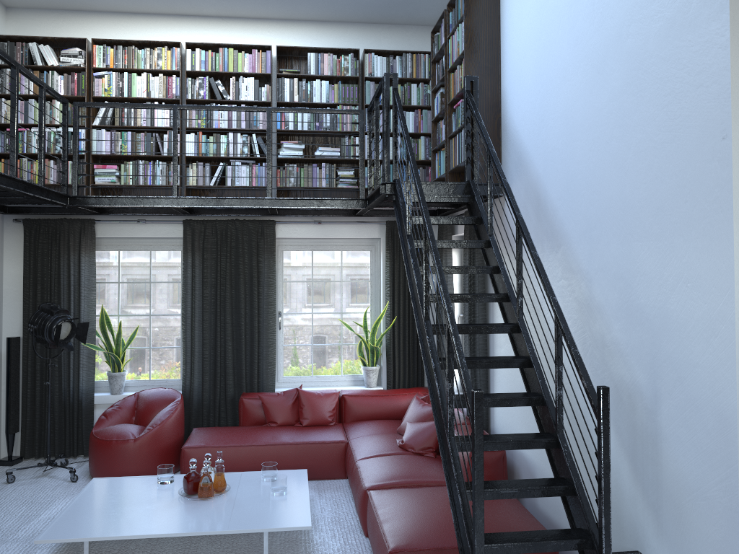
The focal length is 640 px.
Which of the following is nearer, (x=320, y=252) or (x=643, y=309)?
(x=643, y=309)

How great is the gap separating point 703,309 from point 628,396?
741 mm

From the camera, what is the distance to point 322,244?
6922 millimetres

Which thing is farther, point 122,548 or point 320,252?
point 320,252

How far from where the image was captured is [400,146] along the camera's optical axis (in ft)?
21.9

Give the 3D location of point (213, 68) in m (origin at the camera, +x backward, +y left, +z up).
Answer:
(-6.44, 1.57, 1.84)

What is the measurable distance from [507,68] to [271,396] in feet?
12.0

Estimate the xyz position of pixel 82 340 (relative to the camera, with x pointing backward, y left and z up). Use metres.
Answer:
(-5.80, 2.60, -0.81)

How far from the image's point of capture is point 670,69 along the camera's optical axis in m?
2.77

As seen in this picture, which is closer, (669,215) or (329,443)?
(669,215)

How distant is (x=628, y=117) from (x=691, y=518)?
71.3 inches

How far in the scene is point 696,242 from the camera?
2588 mm

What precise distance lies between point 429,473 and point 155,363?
339 centimetres

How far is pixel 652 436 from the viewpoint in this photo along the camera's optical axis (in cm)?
290

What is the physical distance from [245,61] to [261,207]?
1.71 m

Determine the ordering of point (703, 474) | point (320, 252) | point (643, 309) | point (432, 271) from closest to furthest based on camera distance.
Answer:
point (703, 474), point (643, 309), point (432, 271), point (320, 252)

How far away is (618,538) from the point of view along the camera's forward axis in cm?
321

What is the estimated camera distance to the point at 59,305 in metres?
6.37

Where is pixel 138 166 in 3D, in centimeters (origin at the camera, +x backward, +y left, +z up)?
(-633, 229, 84)

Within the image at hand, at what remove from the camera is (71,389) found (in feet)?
20.9

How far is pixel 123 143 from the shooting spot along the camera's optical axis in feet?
20.7

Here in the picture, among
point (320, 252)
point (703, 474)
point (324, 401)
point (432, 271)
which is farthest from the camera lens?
point (320, 252)

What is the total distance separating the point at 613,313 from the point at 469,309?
7.24 feet
